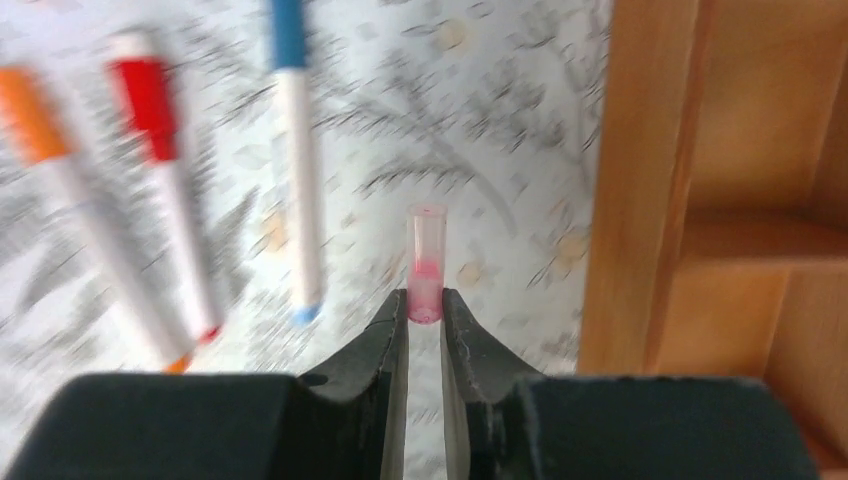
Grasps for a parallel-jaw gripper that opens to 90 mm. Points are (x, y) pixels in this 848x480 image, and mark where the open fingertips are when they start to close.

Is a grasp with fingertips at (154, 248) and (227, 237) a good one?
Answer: Yes

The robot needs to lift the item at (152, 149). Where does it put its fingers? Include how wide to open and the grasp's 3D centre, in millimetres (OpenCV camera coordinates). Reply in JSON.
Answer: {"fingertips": [[139, 208], [222, 199]], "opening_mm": 31, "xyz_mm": [-92, -15, 160]}

